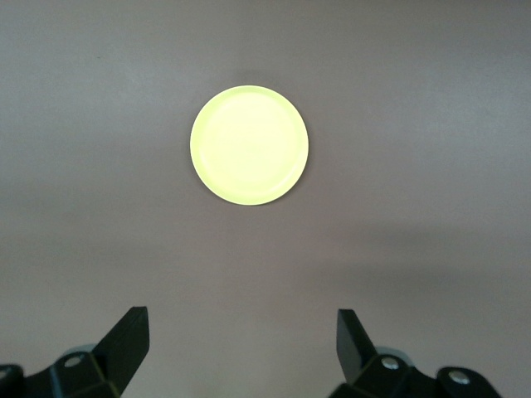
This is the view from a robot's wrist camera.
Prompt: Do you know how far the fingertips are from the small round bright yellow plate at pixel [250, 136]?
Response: 15.1 inches

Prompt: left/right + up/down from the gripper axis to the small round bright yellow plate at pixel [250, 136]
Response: left: 0.5 inches, up: 4.7 inches

